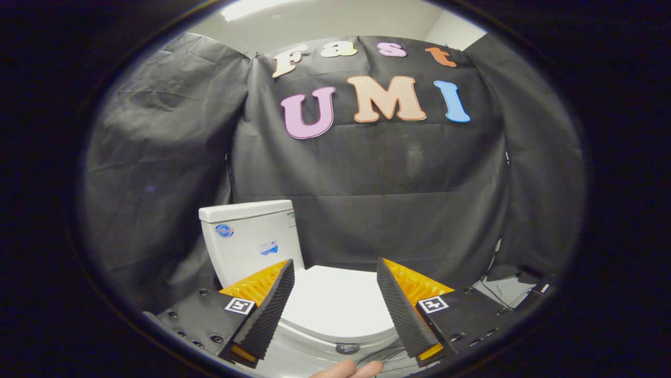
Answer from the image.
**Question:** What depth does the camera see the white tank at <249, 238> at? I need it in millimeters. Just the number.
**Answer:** 461

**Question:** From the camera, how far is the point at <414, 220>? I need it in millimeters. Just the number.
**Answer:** 725

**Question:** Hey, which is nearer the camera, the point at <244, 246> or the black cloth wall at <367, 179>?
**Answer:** point at <244, 246>

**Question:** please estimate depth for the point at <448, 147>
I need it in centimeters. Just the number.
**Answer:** 66.3

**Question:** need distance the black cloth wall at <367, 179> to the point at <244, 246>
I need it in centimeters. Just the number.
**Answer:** 57.3

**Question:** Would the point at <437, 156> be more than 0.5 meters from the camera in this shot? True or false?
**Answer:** true

